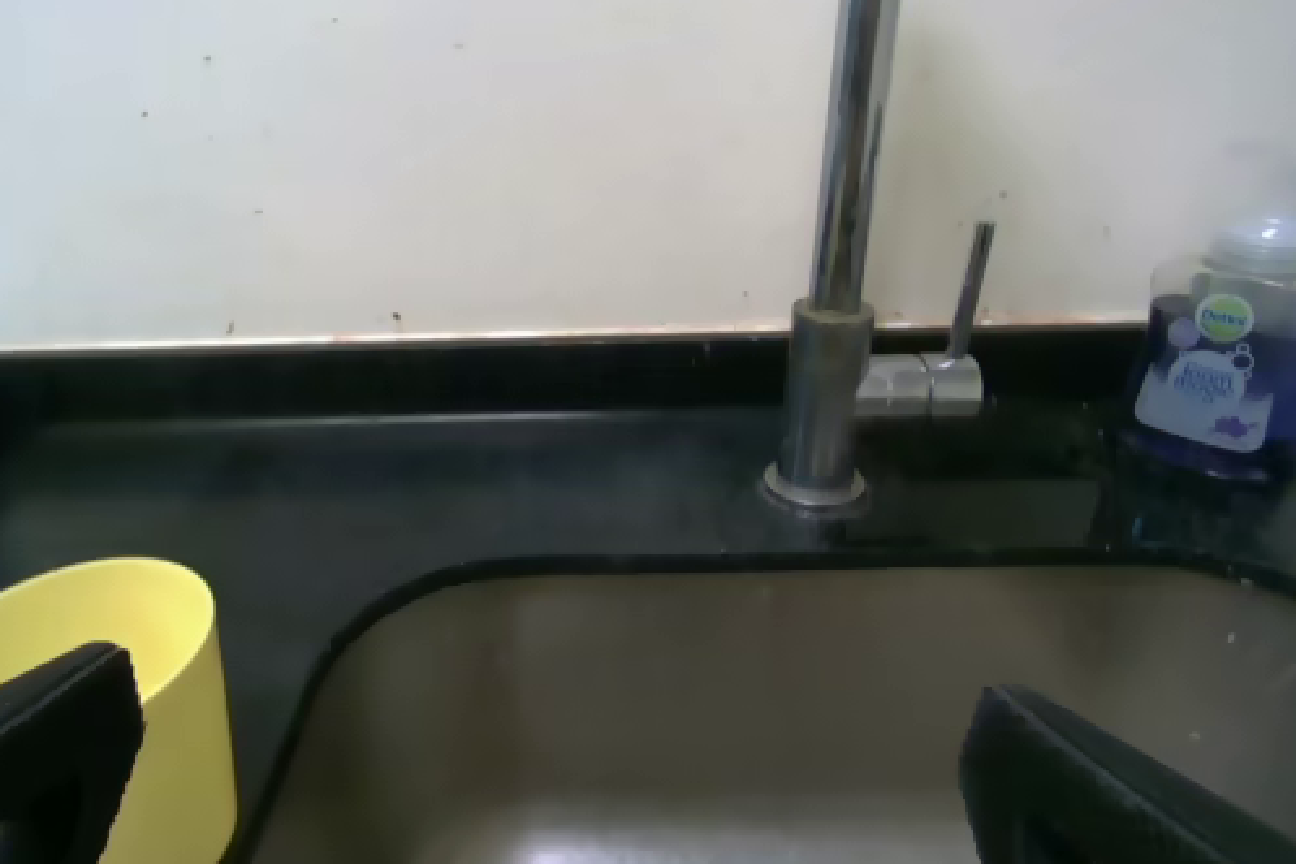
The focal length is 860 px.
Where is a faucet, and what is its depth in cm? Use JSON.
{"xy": [847, 386], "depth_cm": 38.6}
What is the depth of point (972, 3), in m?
0.42
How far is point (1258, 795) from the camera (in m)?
0.31
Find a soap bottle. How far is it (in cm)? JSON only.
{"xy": [1250, 313], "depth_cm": 40.9}
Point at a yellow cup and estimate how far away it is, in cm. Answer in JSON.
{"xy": [128, 599], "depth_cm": 25.9}
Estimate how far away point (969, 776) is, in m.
0.10
